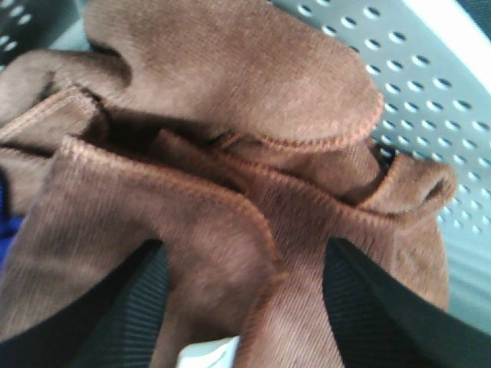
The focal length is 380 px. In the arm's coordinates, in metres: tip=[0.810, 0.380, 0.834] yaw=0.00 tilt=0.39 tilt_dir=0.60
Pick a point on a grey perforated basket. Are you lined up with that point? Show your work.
Grey perforated basket: at (430, 115)
Where the gripper would land: (241, 264)
Offset right in the picture ≈ 0.064 m
Offset up in the picture ≈ 0.049 m
Picture right, in the arm's axes = (cos(yaw), sin(yaw)) = (cos(0.00), sin(0.00)) = (1.000, 0.000)
Picture up, in the arm's axes = (-sin(yaw), cos(yaw)) = (0.000, 1.000)
Move = offset right · picture right + offset up · picture up = 0.064 · (1.000, 0.000) + 0.049 · (0.000, 1.000) = (0.064, 0.049) m
Goal = tip + move = (0.810, 0.380) + (0.064, 0.049) = (0.874, 0.429) m
Distance to move = √(0.064² + 0.049²) = 0.081 m
Lined up (within 0.02 m)? 0.081 ≥ 0.02, so no
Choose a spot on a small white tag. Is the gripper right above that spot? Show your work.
Small white tag: at (208, 355)
Where the gripper would land: (241, 264)
Offset right in the picture ≈ -0.012 m
Offset up in the picture ≈ -0.024 m
Picture right, in the arm's axes = (cos(yaw), sin(yaw)) = (cos(0.00), sin(0.00)) = (1.000, 0.000)
Picture up, in the arm's axes = (-sin(yaw), cos(yaw)) = (0.000, 1.000)
Move = offset right · picture right + offset up · picture up = -0.012 · (1.000, 0.000) + (-0.024) · (0.000, 1.000) = (-0.012, -0.024) m
Goal = tip + move = (0.810, 0.380) + (-0.012, -0.024) = (0.798, 0.356) m
Distance to move = √((-0.012)² + (-0.024)²) = 0.027 m
Lined up (within 0.02 m)? 0.027 ≥ 0.02, so no
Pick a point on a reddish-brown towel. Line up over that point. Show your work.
Reddish-brown towel: at (231, 153)
Where the gripper would land: (241, 264)
Offset right in the picture ≈ 0.005 m (measured parallel to the ground, though from here the point appears left of the landing spot)
Offset up in the picture ≈ 0.033 m
Picture right, in the arm's axes = (cos(yaw), sin(yaw)) = (cos(0.00), sin(0.00)) = (1.000, 0.000)
Picture up, in the arm's axes = (-sin(yaw), cos(yaw)) = (0.000, 1.000)
Move = offset right · picture right + offset up · picture up = 0.005 · (1.000, 0.000) + 0.033 · (0.000, 1.000) = (0.005, 0.033) m
Goal = tip + move = (0.810, 0.380) + (0.005, 0.033) = (0.815, 0.413) m
Distance to move = √(0.005² + 0.033²) = 0.033 m
Already lined up (within 0.02 m)? 0.033 ≥ 0.02, so no
